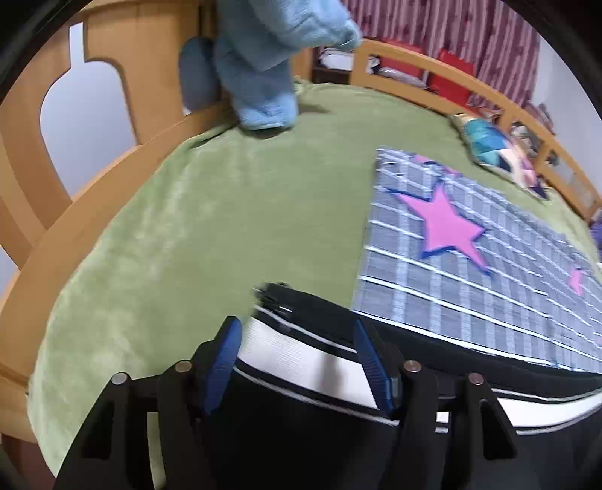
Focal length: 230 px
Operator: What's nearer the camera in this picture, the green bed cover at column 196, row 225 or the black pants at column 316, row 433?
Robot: the black pants
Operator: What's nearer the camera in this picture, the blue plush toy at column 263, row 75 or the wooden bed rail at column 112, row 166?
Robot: the wooden bed rail
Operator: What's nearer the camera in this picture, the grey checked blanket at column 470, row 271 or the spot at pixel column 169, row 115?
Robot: the grey checked blanket at column 470, row 271
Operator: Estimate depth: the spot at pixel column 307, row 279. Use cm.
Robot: 21.3 cm
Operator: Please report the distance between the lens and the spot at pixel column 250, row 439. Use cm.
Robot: 11.3 cm
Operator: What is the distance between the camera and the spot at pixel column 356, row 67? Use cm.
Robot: 64.1 cm
